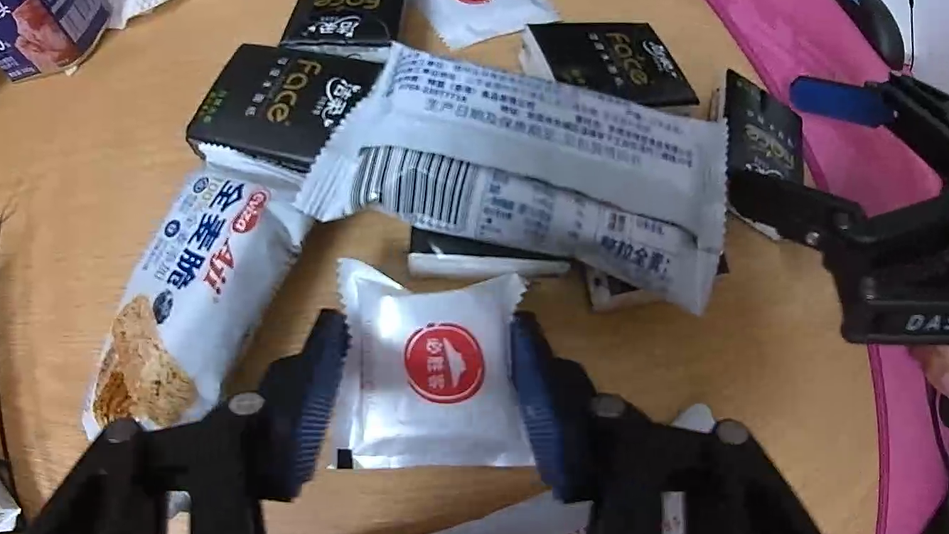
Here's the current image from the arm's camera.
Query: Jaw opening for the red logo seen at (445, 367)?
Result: 0.8 in
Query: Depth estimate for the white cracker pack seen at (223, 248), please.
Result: 4.2 in
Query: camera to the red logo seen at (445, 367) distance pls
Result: 4.2 in
